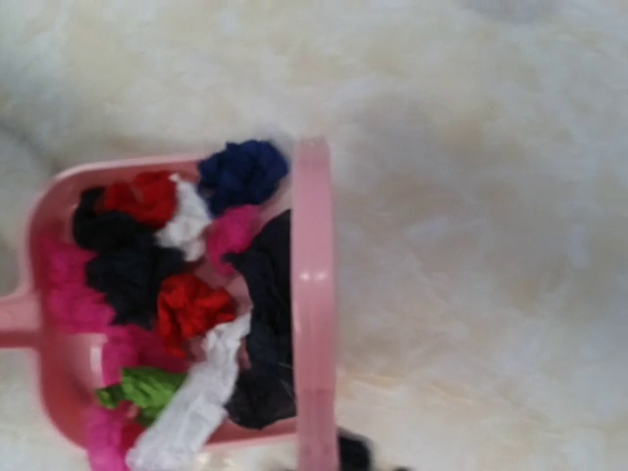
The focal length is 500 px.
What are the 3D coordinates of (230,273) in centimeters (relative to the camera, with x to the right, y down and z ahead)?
(-3.7, 1.8, 23.5)

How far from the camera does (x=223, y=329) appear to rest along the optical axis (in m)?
0.223

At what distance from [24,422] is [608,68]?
15.35 inches

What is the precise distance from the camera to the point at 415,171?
10.08 inches

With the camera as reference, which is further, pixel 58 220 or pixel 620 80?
pixel 620 80

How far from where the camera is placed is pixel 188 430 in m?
0.211

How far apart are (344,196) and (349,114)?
0.043 metres

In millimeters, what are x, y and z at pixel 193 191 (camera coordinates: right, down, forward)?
(-54, -21, 232)

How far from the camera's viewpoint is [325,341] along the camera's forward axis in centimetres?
12.6

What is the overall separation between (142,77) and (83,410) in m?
0.175

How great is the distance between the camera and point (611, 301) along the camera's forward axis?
0.259 m

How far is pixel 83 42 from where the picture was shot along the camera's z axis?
0.820 ft

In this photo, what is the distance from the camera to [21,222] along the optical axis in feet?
0.800

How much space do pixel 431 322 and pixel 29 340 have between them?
200 mm

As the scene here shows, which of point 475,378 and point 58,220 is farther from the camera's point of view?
point 475,378

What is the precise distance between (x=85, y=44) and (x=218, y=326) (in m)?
0.169

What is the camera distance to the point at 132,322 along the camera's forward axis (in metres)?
0.223

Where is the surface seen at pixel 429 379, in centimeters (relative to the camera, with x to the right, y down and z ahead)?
(6.3, 7.5, 25.2)

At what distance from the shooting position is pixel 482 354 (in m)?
0.254

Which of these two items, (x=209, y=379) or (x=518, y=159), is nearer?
(x=209, y=379)

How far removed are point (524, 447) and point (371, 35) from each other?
0.242 meters
